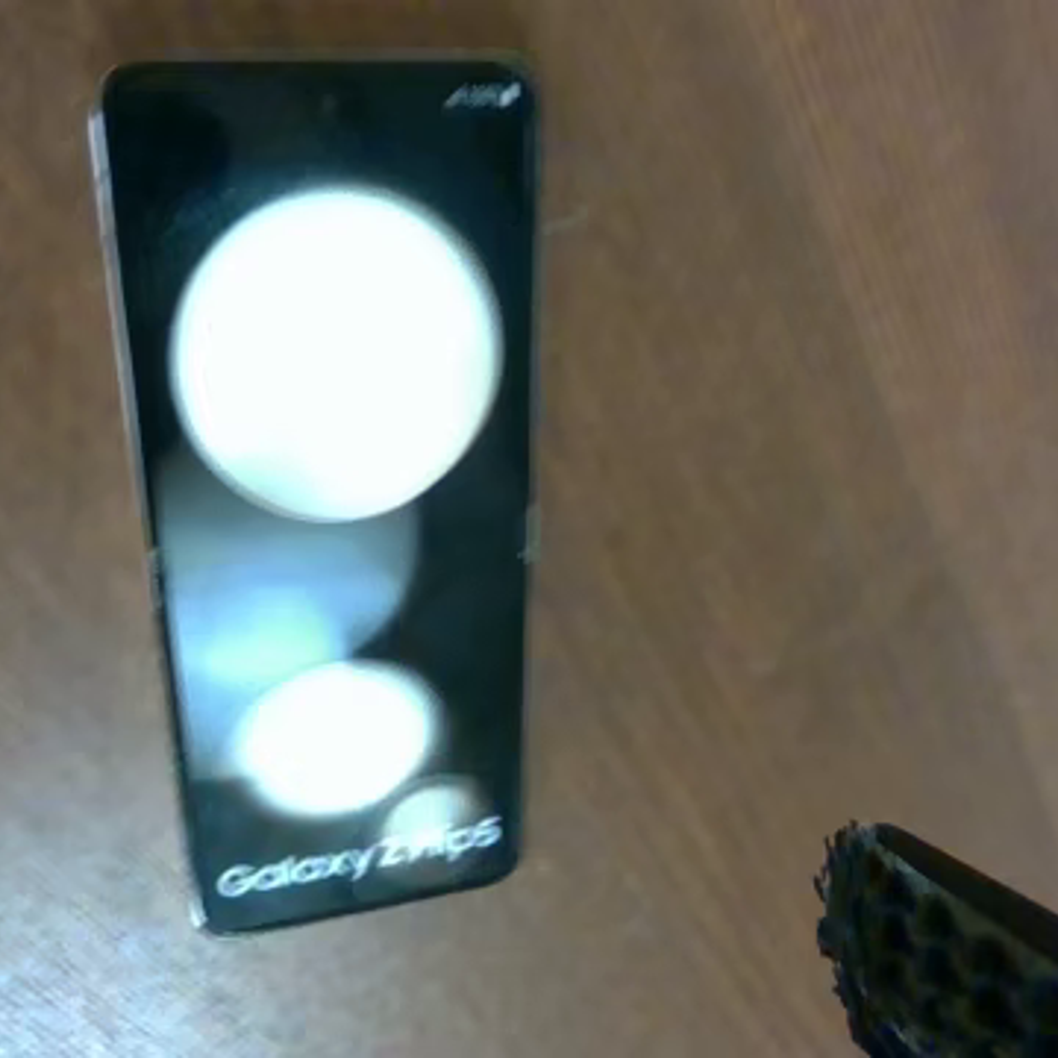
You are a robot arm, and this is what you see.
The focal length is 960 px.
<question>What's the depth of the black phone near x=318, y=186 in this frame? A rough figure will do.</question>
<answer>15cm.</answer>
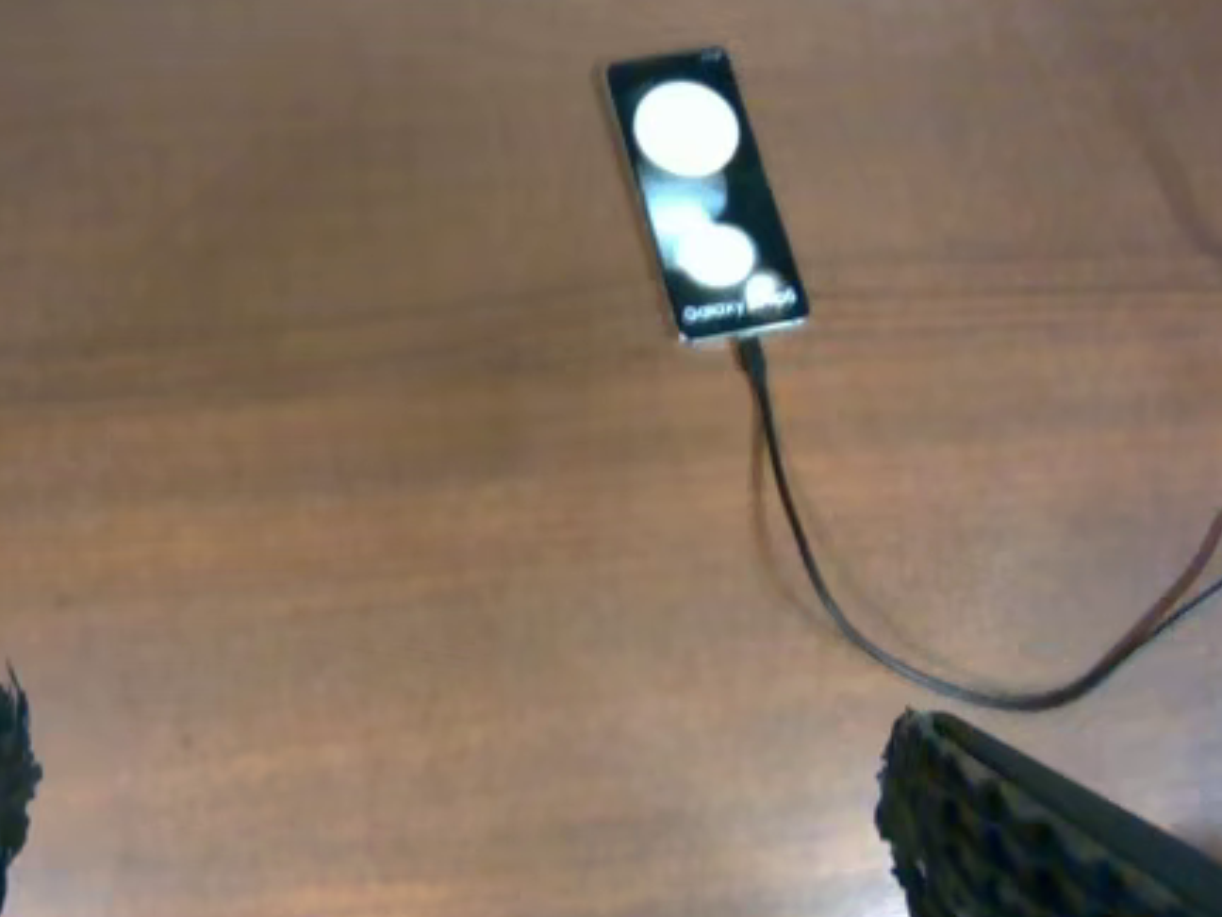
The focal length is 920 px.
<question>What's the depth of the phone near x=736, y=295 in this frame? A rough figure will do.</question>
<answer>47cm.</answer>
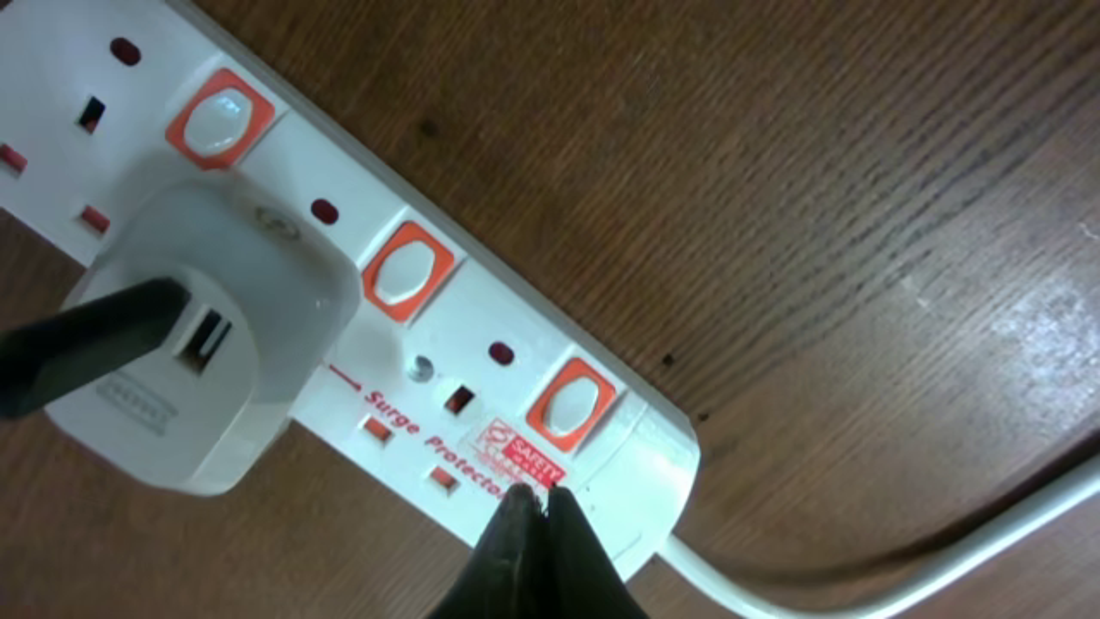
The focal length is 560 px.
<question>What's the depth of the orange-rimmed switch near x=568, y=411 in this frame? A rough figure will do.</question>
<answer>15cm.</answer>
